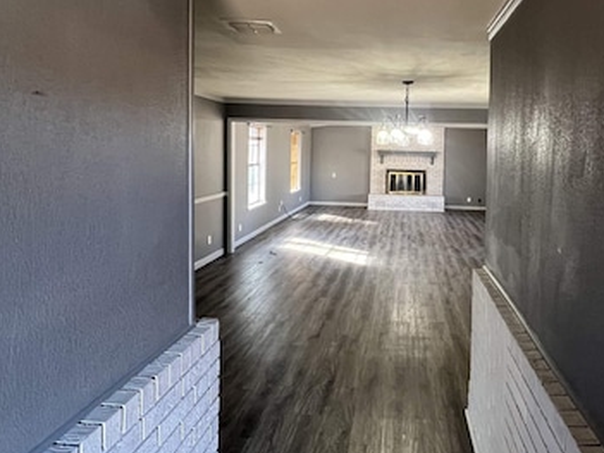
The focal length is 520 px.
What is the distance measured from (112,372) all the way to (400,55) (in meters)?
2.86

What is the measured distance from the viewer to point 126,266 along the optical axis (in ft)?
5.14

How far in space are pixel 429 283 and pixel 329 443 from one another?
382cm

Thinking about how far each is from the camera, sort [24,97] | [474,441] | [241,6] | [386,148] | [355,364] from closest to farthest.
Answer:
[24,97]
[241,6]
[474,441]
[355,364]
[386,148]

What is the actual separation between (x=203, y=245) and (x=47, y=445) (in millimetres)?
6602

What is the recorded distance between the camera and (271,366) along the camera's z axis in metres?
4.35

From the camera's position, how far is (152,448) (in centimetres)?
171

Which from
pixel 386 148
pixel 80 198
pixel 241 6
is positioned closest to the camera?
pixel 80 198

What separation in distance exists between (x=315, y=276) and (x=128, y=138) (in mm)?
5726

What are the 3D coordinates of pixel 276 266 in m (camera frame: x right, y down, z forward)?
(-0.32, 0.55, 7.78)

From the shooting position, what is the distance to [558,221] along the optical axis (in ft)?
4.84

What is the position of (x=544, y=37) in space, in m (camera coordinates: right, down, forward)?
(0.84, -0.65, 1.62)

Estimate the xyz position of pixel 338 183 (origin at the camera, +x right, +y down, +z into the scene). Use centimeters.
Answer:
(109, -125, 1475)

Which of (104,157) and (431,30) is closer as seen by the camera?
(104,157)

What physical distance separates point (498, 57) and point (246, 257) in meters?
6.28

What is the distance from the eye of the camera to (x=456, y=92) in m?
5.62

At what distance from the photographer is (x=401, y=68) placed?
4.07m

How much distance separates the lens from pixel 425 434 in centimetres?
322

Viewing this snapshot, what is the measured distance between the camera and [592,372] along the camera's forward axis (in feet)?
4.00

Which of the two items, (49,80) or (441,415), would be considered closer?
(49,80)

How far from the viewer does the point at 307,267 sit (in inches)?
301

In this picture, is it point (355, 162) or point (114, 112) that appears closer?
point (114, 112)

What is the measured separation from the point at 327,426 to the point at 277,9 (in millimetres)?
2483
